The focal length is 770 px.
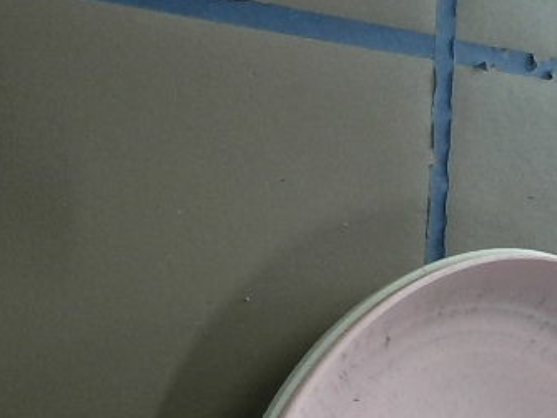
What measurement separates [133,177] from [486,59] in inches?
6.16

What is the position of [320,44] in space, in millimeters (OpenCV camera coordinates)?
(16, -61, 286)

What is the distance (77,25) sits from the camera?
9.84 inches

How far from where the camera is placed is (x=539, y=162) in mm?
331

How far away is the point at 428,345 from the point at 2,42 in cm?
17.9

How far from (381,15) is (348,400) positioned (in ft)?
0.477

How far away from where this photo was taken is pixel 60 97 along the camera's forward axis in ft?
0.814

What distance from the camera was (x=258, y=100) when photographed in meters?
0.276

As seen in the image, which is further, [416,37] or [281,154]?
[416,37]

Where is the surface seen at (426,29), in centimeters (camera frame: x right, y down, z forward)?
(5.9, -7.2, 30.5)

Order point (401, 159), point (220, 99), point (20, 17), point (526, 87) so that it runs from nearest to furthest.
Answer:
point (20, 17)
point (220, 99)
point (401, 159)
point (526, 87)

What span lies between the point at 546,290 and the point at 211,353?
131 millimetres

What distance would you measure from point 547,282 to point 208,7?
0.163 meters

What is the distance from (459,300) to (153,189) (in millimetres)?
118

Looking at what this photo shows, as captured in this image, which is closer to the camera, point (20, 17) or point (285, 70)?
point (20, 17)

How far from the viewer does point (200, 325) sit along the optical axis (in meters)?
0.268

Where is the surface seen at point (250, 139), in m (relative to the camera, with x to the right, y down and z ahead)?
(-0.010, -0.025, 0.275)

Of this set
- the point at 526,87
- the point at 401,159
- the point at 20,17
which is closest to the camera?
the point at 20,17

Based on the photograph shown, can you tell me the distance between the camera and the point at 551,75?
13.12 inches

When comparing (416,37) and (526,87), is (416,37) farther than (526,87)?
No

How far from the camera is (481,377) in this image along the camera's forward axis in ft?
0.982

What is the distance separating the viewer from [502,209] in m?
0.322

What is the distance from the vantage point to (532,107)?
32.9cm
